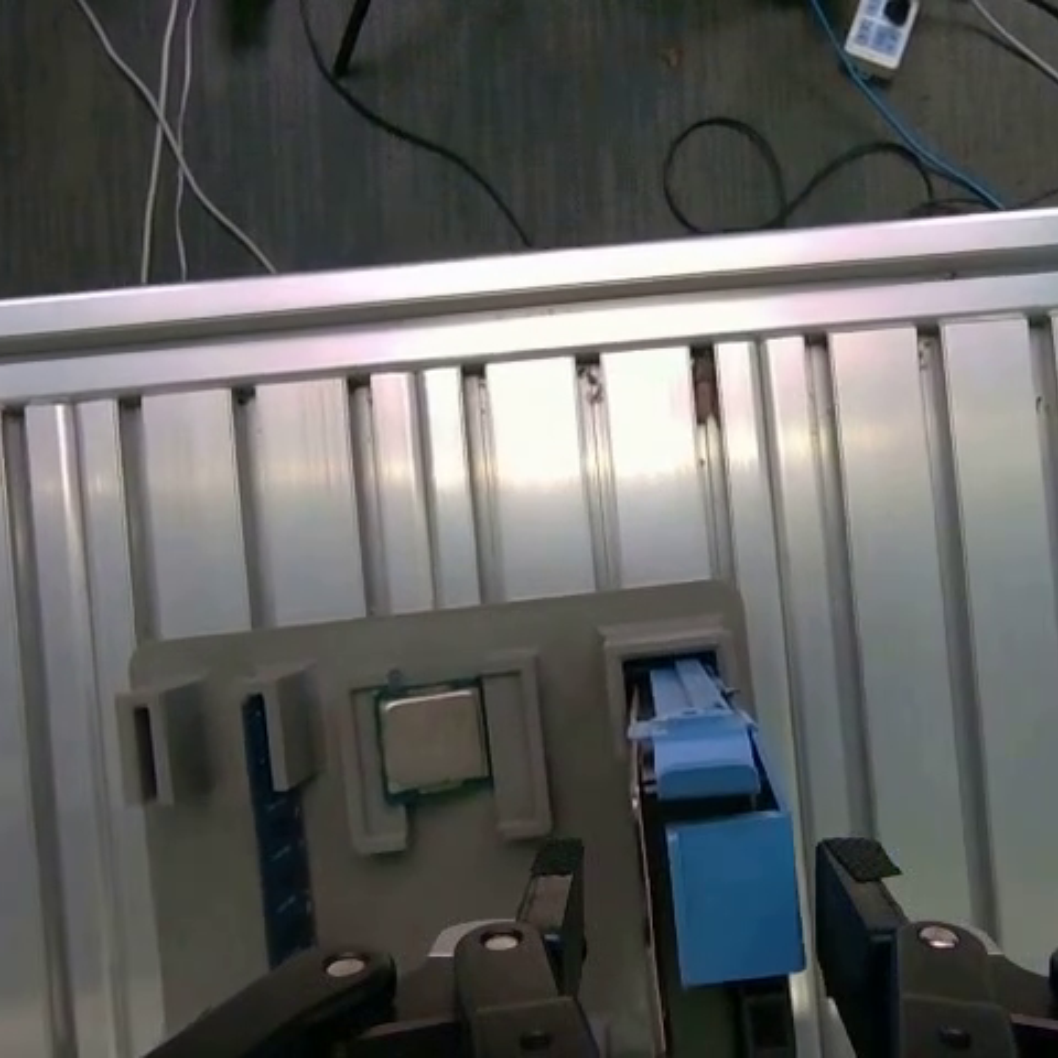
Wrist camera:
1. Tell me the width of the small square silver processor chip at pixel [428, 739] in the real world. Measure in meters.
Around 0.03 m, I'd say.
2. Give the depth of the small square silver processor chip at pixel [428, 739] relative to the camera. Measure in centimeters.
The depth is 28 cm.
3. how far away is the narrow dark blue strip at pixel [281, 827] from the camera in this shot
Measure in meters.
The depth is 0.28 m.
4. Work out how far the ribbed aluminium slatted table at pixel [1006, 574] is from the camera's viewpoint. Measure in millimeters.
Roughly 307 mm from the viewpoint.
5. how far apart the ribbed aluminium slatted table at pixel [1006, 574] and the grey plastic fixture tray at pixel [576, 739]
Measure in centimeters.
approx 16 cm
